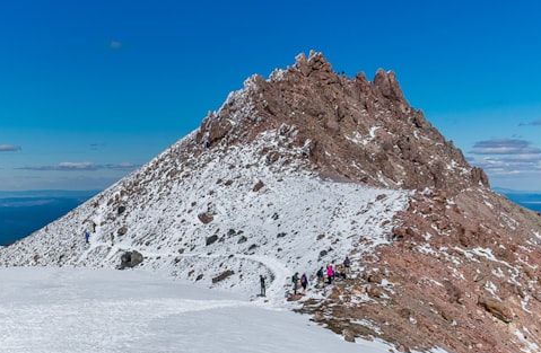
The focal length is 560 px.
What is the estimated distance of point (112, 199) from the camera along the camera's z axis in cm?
7525

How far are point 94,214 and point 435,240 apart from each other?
47.4 metres

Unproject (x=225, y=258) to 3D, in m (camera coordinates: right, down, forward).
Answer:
(-3.93, 7.12, 47.29)

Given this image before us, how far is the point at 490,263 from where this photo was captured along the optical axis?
41844mm

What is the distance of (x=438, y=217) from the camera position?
44.9 m

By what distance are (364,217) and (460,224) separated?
7.26 metres

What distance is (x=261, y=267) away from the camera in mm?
42871

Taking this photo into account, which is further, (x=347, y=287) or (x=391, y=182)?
(x=391, y=182)

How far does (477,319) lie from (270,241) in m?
18.9

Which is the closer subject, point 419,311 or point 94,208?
point 419,311

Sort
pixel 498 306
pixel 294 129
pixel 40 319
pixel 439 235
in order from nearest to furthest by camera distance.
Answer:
pixel 40 319 → pixel 498 306 → pixel 439 235 → pixel 294 129

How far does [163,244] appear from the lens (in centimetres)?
5685

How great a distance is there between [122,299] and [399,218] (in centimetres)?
2179

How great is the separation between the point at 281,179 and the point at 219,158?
501 inches

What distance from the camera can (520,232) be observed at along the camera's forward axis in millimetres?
73921

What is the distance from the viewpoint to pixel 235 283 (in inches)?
1641

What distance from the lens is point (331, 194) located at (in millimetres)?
54259

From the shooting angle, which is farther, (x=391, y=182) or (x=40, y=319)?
(x=391, y=182)

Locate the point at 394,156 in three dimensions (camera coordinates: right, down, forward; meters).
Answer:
(17.04, -2.62, 81.29)

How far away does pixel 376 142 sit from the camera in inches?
3231

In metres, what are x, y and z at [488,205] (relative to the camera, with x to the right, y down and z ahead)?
(29.60, 4.31, 81.18)

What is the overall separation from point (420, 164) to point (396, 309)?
5420 centimetres

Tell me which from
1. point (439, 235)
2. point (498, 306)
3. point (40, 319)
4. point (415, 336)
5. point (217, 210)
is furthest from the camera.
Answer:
point (217, 210)
